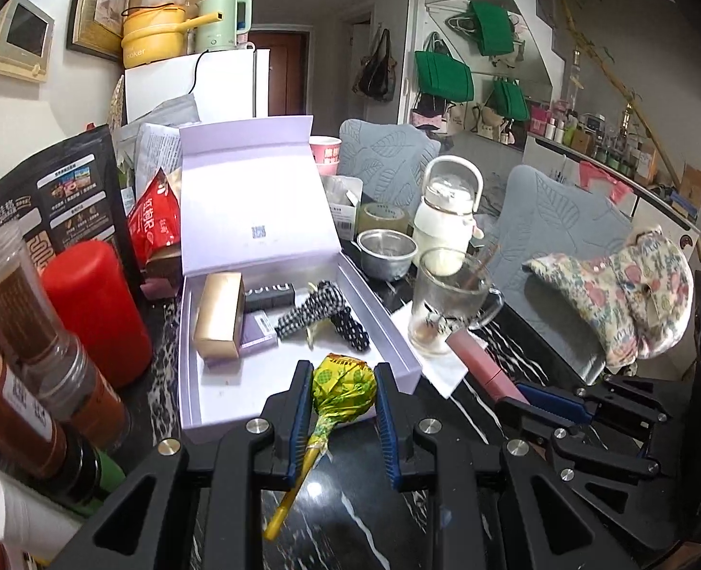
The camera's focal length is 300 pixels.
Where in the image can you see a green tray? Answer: green tray not found
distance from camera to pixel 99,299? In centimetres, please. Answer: about 20.6 cm
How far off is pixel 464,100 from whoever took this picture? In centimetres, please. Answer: about 164.2 cm
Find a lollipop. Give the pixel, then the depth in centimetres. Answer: 342,387, 10.3 cm
